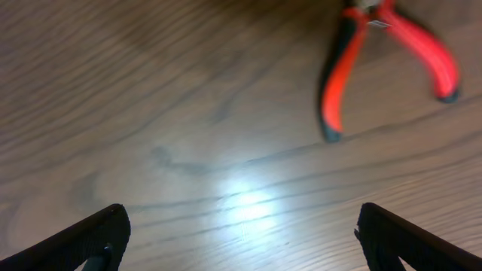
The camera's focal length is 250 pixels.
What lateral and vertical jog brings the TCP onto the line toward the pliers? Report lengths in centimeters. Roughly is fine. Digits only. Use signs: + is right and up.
[+7, +8]
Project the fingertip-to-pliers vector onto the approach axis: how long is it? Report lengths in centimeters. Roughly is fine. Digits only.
8
